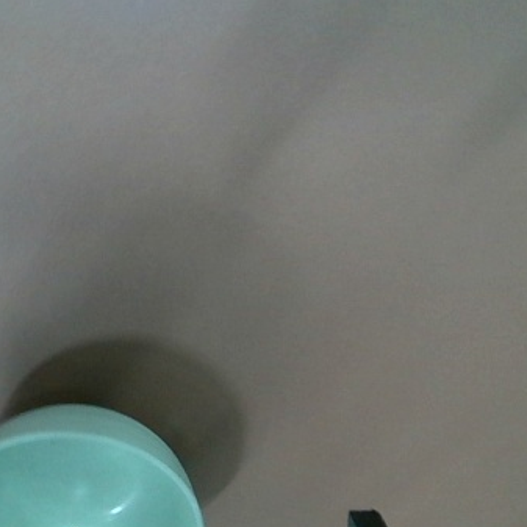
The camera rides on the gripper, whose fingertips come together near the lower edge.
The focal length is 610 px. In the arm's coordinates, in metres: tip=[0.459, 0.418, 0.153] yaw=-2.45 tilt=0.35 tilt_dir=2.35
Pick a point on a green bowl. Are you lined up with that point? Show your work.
Green bowl: at (86, 496)
Where the gripper would land: (177, 282)
Error right in the image ~ -0.052 m
Error up in the image ~ -0.110 m
Image right, in the arm's axes = (cos(yaw), sin(yaw)) = (cos(-2.45), sin(-2.45)) = (-0.770, -0.638)
Image up, in the arm's axes = (-sin(yaw), cos(yaw)) = (0.638, -0.770)
Move = error right * image right + error up * image up = -0.052 * (-0.770, -0.638) + (-0.110) * (0.638, -0.770) = (-0.030, 0.118) m
Target = tip + move = (0.459, 0.418) + (-0.030, 0.118) = (0.429, 0.536) m
Length of the move = sqrt((-0.030)**2 + 0.118**2) = 0.122 m
Lined up (within 0.02 m)? 0.122 >= 0.02, so no
